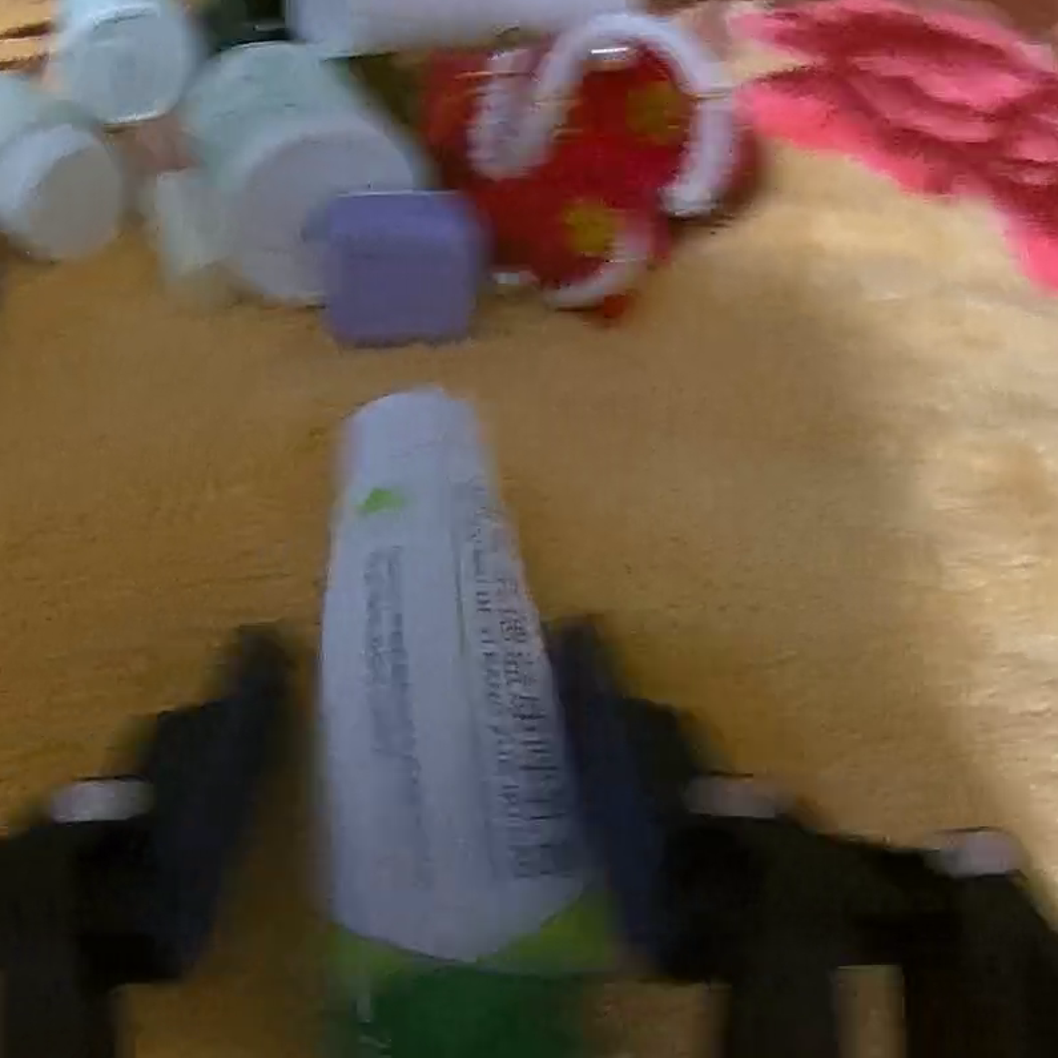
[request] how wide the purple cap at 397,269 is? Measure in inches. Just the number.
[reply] 1.4
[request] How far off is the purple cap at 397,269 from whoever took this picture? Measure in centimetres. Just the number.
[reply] 16.7
